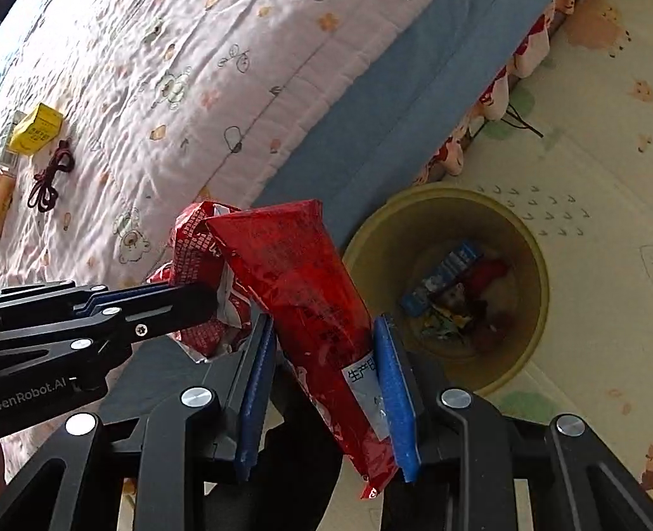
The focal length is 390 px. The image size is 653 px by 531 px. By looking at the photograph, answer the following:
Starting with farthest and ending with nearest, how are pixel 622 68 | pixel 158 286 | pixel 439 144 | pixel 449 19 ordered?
1. pixel 622 68
2. pixel 439 144
3. pixel 449 19
4. pixel 158 286

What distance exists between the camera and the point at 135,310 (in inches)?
5.61

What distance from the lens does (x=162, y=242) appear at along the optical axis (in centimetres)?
35.3

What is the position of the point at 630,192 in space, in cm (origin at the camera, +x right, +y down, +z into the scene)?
(58.5, -12.3, 57.0)

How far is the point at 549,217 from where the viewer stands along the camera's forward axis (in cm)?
64.5

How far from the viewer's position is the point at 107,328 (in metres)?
0.121

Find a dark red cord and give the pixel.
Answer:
(45,181)

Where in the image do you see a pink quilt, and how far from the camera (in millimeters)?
[209,44], 327 millimeters

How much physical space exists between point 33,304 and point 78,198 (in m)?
0.332

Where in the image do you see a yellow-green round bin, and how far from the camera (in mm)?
(532, 259), 437 mm

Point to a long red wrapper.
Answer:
[305,283]

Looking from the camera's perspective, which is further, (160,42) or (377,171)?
(377,171)

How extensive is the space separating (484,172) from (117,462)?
30.10 inches

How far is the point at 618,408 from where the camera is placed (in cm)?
55.1

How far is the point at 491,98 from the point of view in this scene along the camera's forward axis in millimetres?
534

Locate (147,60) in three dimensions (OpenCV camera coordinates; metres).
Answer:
(-0.210, -0.234, 0.373)

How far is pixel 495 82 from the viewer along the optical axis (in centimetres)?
52.0

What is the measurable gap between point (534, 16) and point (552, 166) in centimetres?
30.7

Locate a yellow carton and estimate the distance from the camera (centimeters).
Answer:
[35, 126], 43.5 centimeters

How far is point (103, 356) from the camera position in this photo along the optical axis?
10.8 cm

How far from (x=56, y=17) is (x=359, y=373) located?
102.3cm

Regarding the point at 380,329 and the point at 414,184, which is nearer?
the point at 380,329
